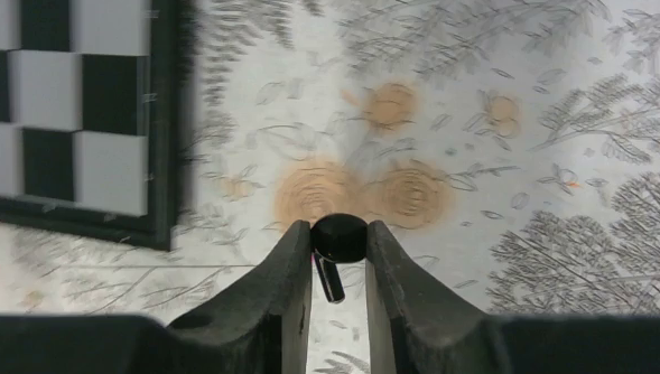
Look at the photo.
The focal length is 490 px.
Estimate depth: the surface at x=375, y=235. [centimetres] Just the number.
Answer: 12.5
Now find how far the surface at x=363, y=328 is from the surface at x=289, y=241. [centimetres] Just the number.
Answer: 11.4
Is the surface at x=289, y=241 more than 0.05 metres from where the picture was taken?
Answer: yes
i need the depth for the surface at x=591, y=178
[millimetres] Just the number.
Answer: 185
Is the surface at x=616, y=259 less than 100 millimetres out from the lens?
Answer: no
